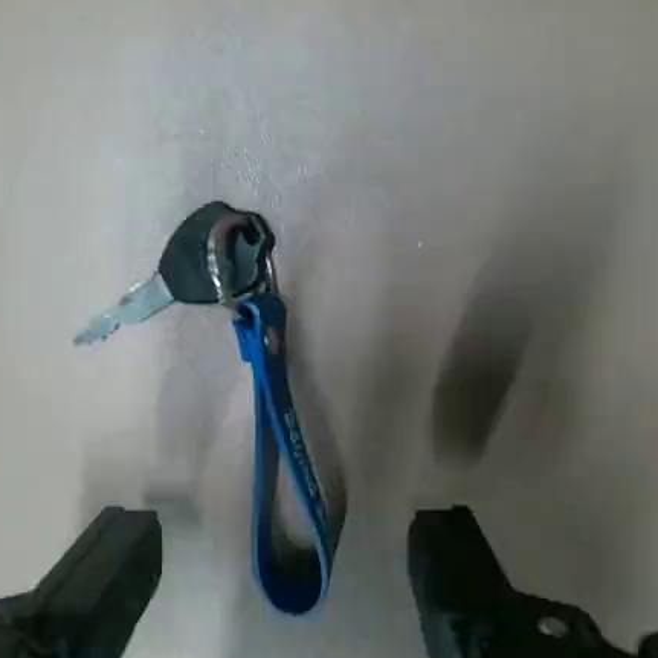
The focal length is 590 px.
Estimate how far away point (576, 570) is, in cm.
18.6
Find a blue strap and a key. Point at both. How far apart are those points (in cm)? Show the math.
Blue strap: pixel (292, 580), depth ≈ 18.6 cm
Key: pixel (217, 254), depth ≈ 15.9 cm
Gap across the image ≈ 10.1 cm
Depth gap = 18.6 − 15.9 = 2.7 cm
Distance = √(gap across the image² + depth gap²) = √(10.1² + 2.7²) = 10.5 cm
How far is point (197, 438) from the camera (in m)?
0.182
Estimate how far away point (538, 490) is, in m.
0.183
